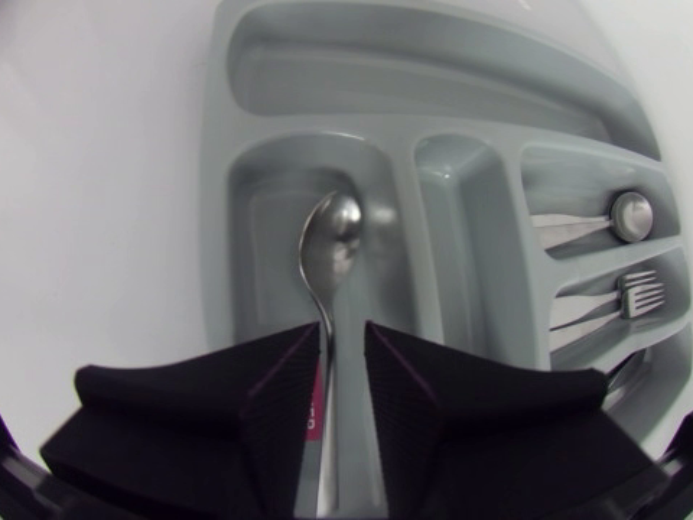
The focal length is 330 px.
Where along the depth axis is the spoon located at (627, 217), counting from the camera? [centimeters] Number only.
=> 19.6
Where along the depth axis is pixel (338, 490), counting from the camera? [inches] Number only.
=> 4.8
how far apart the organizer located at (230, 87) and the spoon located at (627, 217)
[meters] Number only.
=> 0.292
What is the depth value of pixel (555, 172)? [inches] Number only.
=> 6.0
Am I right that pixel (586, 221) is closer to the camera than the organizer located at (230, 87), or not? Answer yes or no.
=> no
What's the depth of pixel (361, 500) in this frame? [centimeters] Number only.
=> 12.3
